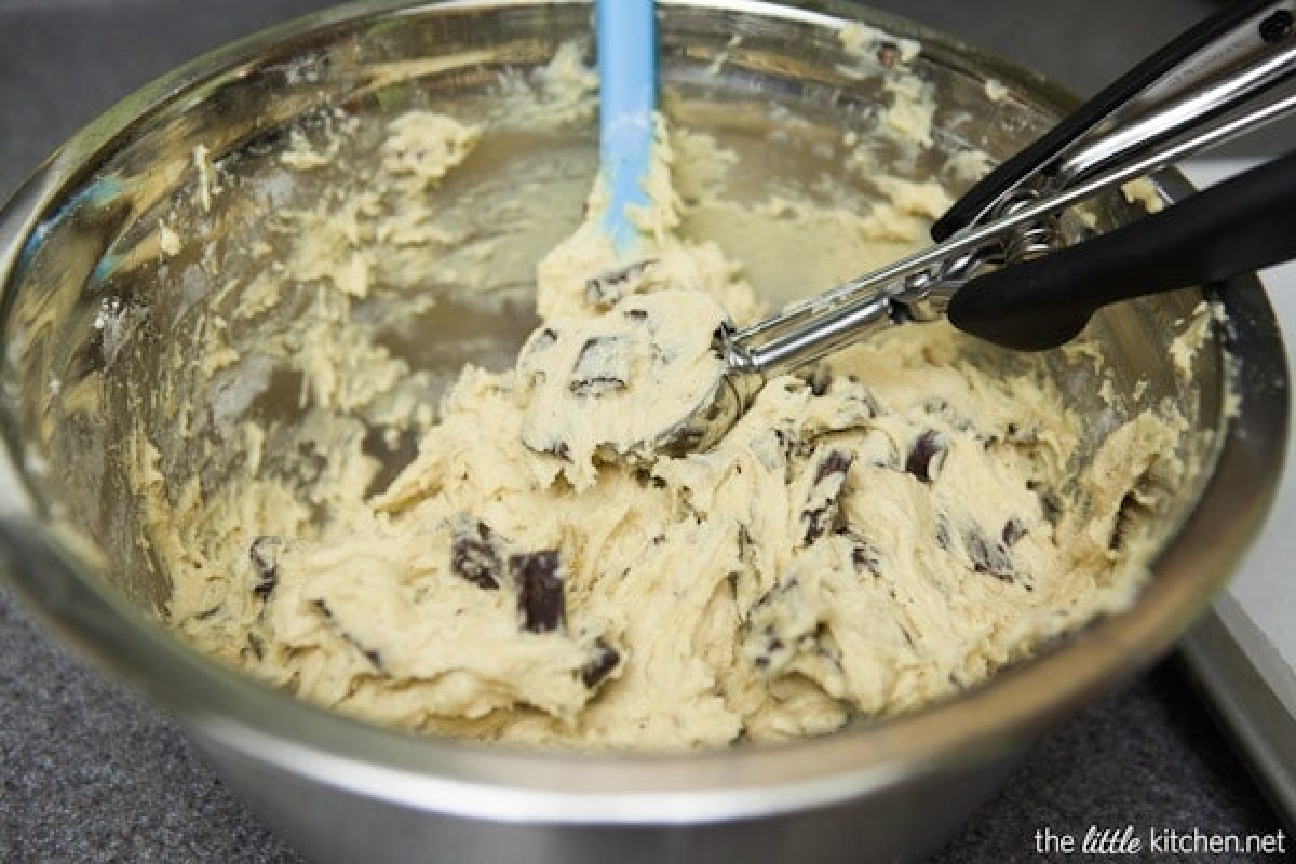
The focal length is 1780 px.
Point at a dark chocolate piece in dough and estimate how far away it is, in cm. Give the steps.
Pixel: (538, 590)
Endpoints: (532, 554), (547, 631)
Size in pixels = √((547 - 532)² + (631 - 554)²) = 78 px
Actual size ≈ 1.5 cm
Distance from the camera = focal length · actual size / size in pixels = 1780 · 1.5 / 78 = 34.2 cm
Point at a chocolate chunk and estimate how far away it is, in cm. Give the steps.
Pixel: (826, 495)
Endpoints: (808, 543), (839, 450)
Size in pixels = √((839 - 808)² + (543 - 450)²) = 98 px
Actual size ≈ 2.0 cm
Distance from the camera = focal length · actual size / size in pixels = 1780 · 2.0 / 98 = 36.3 cm
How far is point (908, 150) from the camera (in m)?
0.395
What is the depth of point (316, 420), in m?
0.415
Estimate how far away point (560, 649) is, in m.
0.320
